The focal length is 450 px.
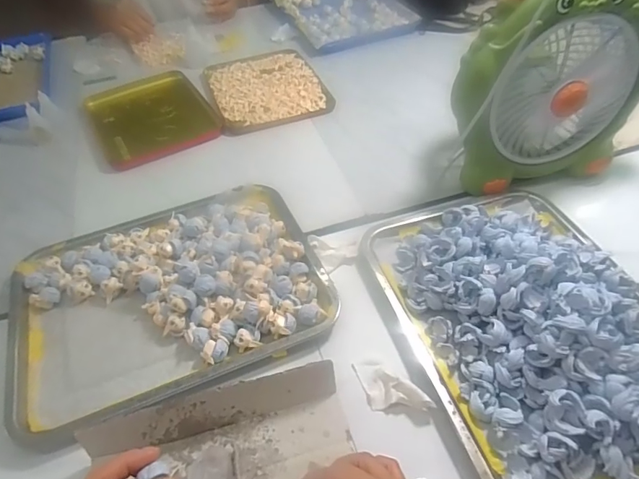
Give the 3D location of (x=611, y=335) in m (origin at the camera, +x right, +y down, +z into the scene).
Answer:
(0.258, 0.085, 0.411)

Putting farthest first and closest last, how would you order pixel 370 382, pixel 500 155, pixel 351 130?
pixel 351 130 > pixel 500 155 > pixel 370 382

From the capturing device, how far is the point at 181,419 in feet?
1.334

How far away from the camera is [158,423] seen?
40.0 centimetres

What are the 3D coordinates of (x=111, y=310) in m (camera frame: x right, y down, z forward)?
(-0.250, 0.085, 0.525)

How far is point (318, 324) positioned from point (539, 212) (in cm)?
33.5

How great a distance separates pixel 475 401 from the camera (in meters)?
0.434

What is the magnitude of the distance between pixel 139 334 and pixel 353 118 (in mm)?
510

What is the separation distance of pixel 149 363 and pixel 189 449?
0.356 feet

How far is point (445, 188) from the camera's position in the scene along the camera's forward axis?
659 millimetres

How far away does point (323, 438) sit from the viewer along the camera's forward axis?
422 millimetres

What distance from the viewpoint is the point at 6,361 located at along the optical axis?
0.472 meters

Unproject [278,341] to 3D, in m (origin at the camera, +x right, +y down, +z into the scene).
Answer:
(-0.044, 0.108, 0.473)

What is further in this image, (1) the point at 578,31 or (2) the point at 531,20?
(1) the point at 578,31

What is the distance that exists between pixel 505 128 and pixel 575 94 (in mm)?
80

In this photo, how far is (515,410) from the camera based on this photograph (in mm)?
418

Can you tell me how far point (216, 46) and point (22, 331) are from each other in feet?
2.348

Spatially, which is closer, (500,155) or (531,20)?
(531,20)

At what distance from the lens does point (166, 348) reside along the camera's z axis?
485mm

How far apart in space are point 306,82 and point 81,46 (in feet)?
1.864

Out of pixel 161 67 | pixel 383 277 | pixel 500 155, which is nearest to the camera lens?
pixel 383 277

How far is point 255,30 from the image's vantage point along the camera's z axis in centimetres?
105.1

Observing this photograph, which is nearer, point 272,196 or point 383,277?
point 383,277
